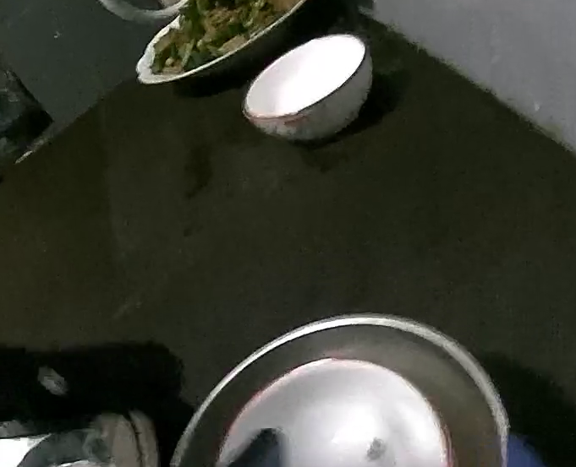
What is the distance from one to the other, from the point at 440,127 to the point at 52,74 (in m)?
1.085

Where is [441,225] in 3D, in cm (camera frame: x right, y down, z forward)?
(7.5, -0.5, 30.3)

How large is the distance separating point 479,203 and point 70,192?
0.393m

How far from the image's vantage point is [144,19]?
0.775 meters

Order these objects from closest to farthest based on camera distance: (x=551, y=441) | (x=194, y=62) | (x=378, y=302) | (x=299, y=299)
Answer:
(x=551, y=441), (x=378, y=302), (x=299, y=299), (x=194, y=62)

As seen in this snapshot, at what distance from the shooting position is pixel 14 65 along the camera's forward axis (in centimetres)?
119.0

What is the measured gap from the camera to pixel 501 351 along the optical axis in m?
0.240

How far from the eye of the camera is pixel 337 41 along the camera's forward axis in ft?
1.341

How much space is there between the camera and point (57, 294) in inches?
17.75

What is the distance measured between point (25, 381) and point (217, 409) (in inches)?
2.51

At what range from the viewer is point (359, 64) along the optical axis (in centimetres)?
37.2

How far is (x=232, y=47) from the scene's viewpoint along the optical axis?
1.663 feet

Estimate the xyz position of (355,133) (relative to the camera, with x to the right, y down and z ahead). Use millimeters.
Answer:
(41, -62, 389)

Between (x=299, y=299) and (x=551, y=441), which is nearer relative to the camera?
(x=551, y=441)

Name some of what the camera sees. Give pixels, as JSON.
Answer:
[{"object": "shallow steel plate", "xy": [479, 381]}, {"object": "small white bowl", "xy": [309, 85]}]

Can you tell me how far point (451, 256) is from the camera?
286 mm

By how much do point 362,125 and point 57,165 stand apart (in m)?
0.369

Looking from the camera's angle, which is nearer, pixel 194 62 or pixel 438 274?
pixel 438 274
